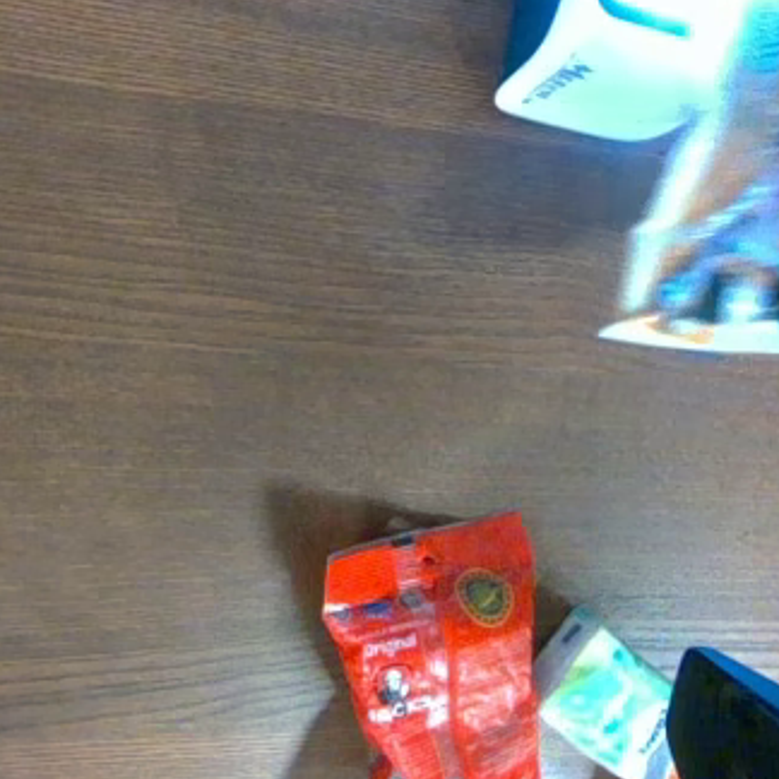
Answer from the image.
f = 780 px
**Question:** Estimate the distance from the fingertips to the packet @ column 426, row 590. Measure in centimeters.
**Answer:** From the fingertips, the distance to the packet @ column 426, row 590 comes to 26.2 centimetres.

